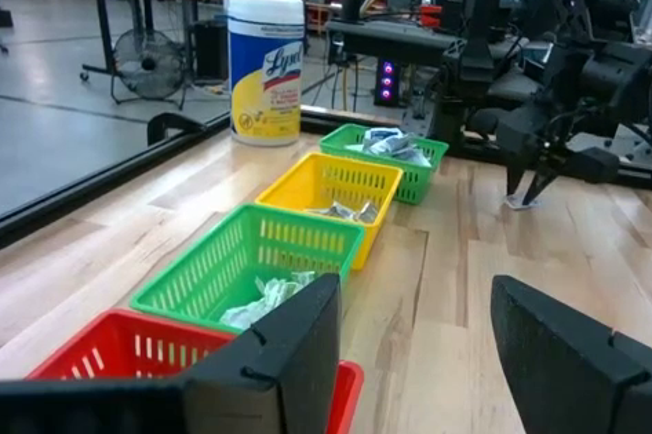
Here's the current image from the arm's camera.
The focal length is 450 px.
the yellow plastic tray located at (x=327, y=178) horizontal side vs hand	Left
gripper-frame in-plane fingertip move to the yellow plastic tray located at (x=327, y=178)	Left: 73 millimeters / down: 86 millimeters
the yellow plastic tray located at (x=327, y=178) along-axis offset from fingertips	423 millimeters
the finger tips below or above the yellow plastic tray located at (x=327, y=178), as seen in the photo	Below
